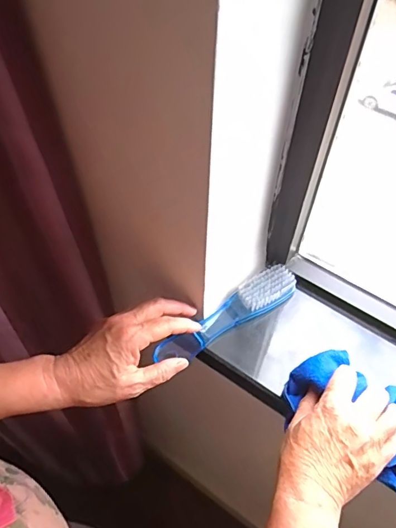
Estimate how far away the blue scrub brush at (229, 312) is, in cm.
50.6
